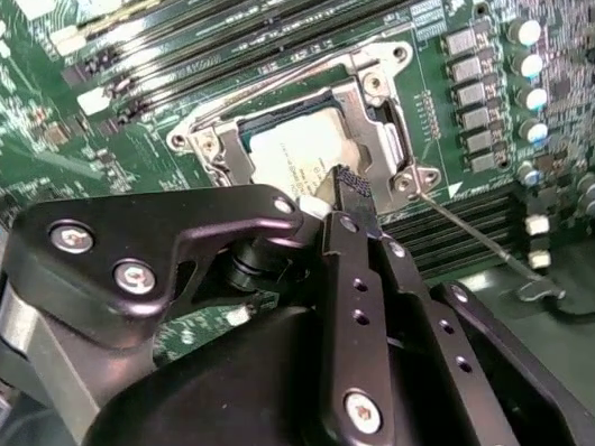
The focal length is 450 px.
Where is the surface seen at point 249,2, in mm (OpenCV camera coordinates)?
(-17, -77, 155)

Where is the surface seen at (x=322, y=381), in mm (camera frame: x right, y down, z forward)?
(4, 24, 67)

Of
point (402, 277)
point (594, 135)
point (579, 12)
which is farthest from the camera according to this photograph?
point (594, 135)

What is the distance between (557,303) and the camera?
0.199 metres

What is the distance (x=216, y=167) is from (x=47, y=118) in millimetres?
69

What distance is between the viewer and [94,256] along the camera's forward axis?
73 millimetres

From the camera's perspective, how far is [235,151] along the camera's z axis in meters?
0.180

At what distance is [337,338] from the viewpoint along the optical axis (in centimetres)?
7.5

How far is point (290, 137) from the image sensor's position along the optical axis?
0.578 feet

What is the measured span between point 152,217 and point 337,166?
0.085 m

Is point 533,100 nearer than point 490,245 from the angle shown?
Yes

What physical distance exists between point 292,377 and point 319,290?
0.079 feet

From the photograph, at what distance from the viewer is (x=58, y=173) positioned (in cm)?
19.1

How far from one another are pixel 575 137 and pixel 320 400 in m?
0.181

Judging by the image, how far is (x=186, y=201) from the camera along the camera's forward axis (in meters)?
0.098

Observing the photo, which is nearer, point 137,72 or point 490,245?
point 137,72

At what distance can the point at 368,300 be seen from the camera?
3.55 inches

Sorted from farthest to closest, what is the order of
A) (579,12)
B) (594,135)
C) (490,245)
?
1. (490,245)
2. (594,135)
3. (579,12)

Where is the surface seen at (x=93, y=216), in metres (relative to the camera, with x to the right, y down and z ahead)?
(-0.037, -0.001, 0.080)

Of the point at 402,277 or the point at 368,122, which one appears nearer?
the point at 402,277

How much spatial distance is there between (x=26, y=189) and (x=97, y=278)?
0.511ft

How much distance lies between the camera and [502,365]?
0.334ft

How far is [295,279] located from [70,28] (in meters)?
0.113
